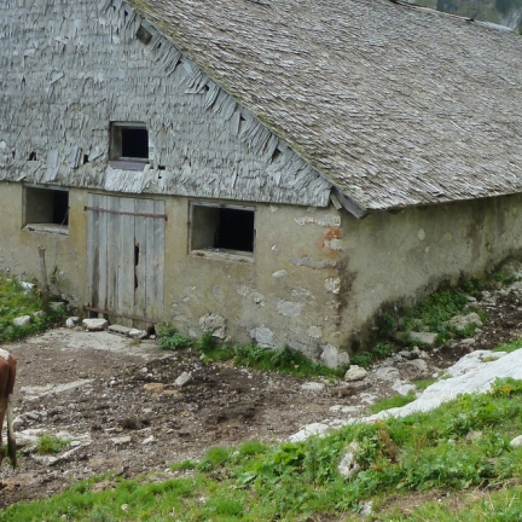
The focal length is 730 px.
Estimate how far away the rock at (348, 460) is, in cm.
573.4
